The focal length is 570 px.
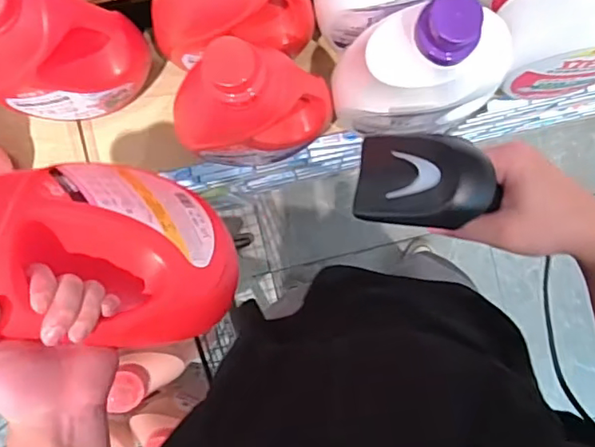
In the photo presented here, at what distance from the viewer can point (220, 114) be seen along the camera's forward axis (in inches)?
24.26

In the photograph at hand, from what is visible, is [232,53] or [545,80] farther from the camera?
[545,80]

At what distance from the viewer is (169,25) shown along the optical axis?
693mm

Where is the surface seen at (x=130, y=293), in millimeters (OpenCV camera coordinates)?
(-145, 62, 509)

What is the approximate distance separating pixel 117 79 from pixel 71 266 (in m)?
0.36

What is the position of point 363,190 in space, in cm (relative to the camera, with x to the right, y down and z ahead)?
(5.0, -2.4, 41.8)

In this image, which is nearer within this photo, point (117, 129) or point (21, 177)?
point (21, 177)

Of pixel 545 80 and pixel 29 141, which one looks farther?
pixel 29 141

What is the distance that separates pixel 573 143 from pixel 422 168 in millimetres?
1498

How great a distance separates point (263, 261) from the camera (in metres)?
1.65

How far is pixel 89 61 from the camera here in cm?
73.1

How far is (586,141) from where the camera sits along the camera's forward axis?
1.67m

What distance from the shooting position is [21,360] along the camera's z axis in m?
0.42

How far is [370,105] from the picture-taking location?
2.142 feet

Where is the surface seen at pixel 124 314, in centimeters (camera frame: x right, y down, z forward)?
(-13.9, 7.3, 46.9)

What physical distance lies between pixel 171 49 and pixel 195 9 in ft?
0.41

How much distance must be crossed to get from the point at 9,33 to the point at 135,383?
51.0cm

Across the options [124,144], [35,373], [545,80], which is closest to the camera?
[35,373]

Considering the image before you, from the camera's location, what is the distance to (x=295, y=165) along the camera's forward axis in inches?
44.56

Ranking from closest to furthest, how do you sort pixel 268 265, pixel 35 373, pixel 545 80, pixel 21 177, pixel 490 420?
pixel 490 420, pixel 35 373, pixel 21 177, pixel 545 80, pixel 268 265

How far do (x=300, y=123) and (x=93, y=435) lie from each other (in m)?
0.44

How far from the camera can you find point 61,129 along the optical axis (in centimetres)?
86.8

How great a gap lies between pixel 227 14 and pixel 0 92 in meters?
0.29
